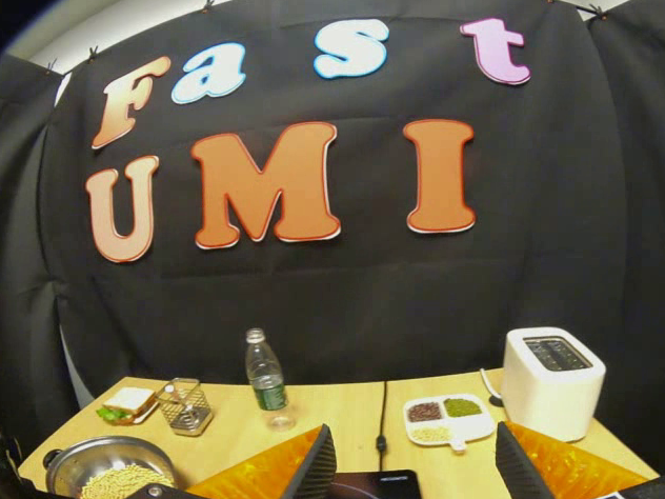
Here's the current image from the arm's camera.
Input: Would you say pixel 474,102 sits under 10 inches away from the camera?
A. Yes
B. No
Output: B
Input: how far away is pixel 373,317 from pixel 280,48
A. 16.6 inches
B. 33.6 inches
Output: B
Input: Estimate the true distance between pixel 589,197 and pixel 474,102.
A. 16.5 inches
B. 31.4 inches
C. 8.7 inches
D. 59.5 inches
Output: A
Input: Between pixel 355,110 and pixel 188,125, how far is it?
A. 17.4 inches
B. 34.9 inches
Output: A
Input: Camera-to-pixel 589,197 range?
A. 57.5 inches
B. 121.3 inches
C. 255.6 inches
D. 27.3 inches
Output: D
